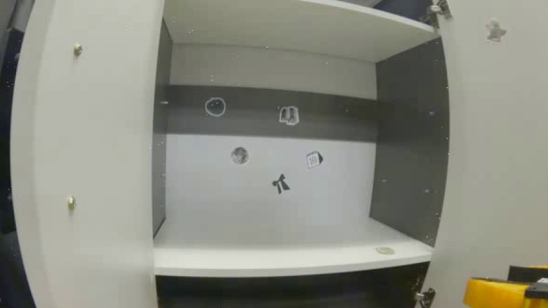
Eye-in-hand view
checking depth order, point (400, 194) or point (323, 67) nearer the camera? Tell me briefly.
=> Closer: point (400, 194)
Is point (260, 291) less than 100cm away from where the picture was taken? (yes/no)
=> Yes
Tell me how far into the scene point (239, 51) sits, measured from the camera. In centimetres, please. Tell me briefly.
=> Point (239, 51) sits about 58.3cm away.
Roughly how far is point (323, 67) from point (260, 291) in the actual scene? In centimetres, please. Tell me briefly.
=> 55.7cm or so.
